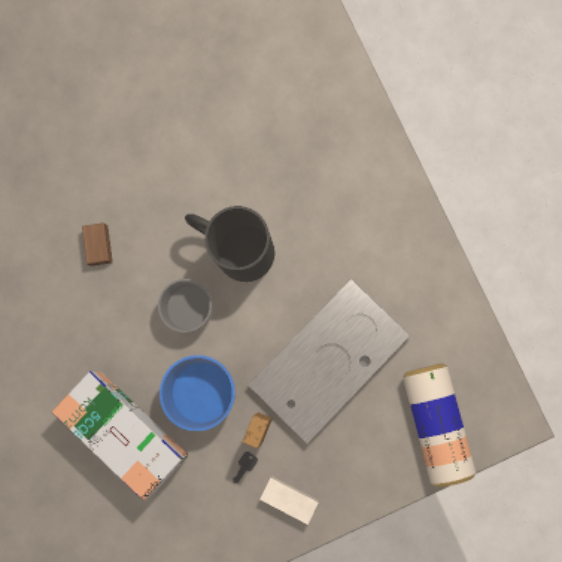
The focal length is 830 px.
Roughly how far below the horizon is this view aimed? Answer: 83°
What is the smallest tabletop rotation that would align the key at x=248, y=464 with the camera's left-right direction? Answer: 56°
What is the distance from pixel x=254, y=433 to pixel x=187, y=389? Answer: 0.127 m
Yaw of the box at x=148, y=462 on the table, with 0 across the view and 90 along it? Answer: 43°
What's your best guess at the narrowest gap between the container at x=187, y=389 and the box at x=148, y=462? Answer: 0.022 m
